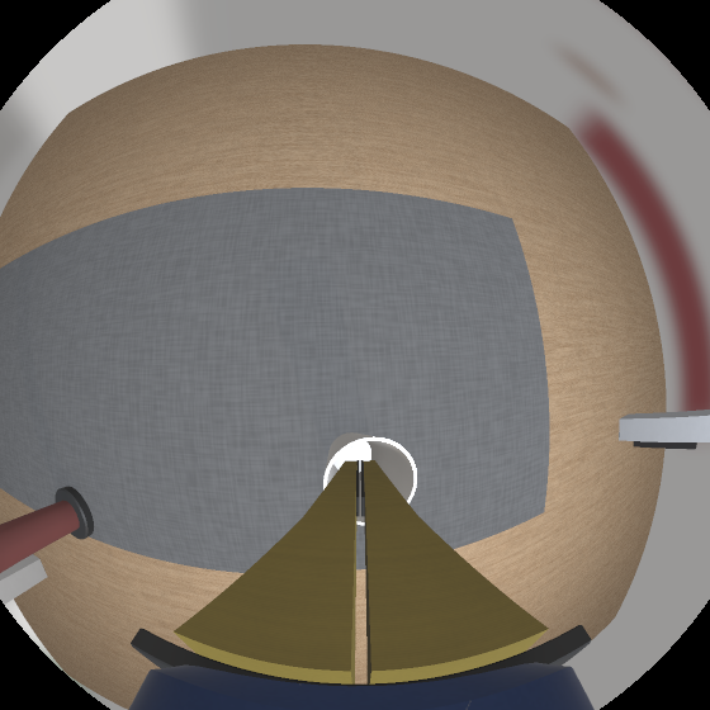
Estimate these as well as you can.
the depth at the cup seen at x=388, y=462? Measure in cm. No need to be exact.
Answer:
Roughly 25 cm.
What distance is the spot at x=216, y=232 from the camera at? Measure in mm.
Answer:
It's about 316 mm away.
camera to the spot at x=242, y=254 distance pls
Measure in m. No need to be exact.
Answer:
Roughly 0.32 m from the viewpoint.
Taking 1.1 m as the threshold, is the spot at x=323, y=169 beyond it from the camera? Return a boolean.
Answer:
True
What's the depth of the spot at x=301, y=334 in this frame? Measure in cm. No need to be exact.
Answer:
Approximately 31 cm.
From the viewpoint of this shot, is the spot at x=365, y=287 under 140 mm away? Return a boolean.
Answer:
False
